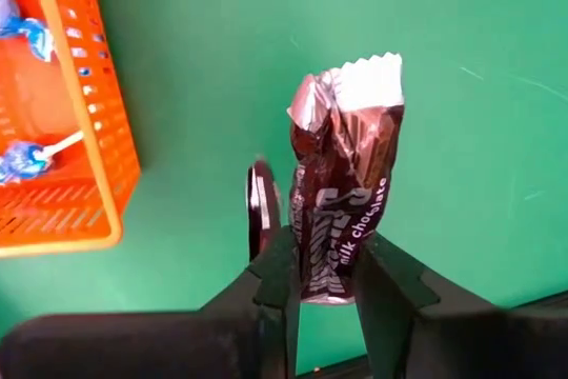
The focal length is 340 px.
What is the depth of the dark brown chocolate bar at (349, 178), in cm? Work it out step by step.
Physical span ≈ 2.2 cm
Edges: (294, 180), (391, 178)
Span in the image = √((391 - 294)² + (180 - 178)²) = 97 px
Distance = focal length × physical span / span in the image = 340 × 2.2 / 97 = 7.7 cm
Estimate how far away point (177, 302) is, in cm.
21.9
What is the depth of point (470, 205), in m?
0.197
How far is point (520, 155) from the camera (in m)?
0.187
